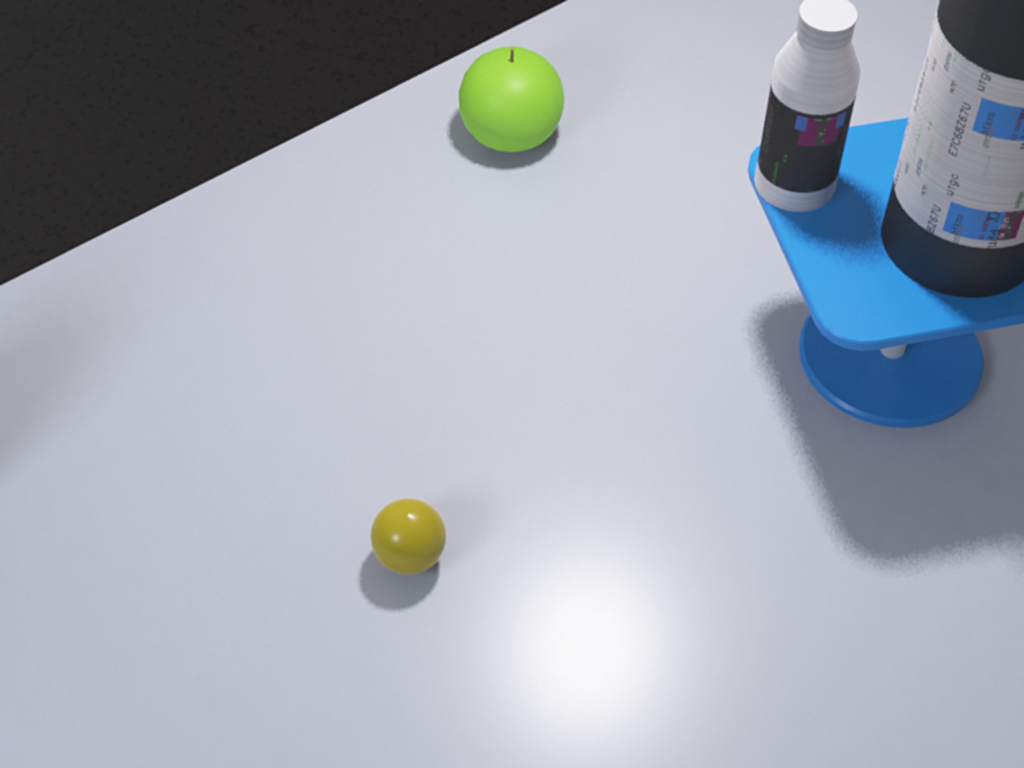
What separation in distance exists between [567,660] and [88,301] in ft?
1.307

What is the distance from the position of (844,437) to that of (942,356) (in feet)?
0.292

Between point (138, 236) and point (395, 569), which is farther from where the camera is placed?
point (138, 236)

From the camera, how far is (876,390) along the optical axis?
3.465 ft

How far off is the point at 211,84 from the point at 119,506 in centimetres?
166.9

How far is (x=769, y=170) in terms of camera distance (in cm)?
97.4

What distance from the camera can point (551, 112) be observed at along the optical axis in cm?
116.0

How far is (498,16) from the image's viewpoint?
2683 millimetres

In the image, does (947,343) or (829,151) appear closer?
(829,151)

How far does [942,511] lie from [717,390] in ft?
0.506

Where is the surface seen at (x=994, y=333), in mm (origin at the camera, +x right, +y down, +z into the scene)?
(308, -32, 1097)

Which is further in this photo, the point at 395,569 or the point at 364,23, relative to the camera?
the point at 364,23

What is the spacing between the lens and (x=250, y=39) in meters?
2.641

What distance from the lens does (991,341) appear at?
109.3 cm

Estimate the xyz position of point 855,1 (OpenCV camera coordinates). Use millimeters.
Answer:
(260, -290, 1304)

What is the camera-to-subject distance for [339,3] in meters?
2.697

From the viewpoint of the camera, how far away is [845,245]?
97.0cm
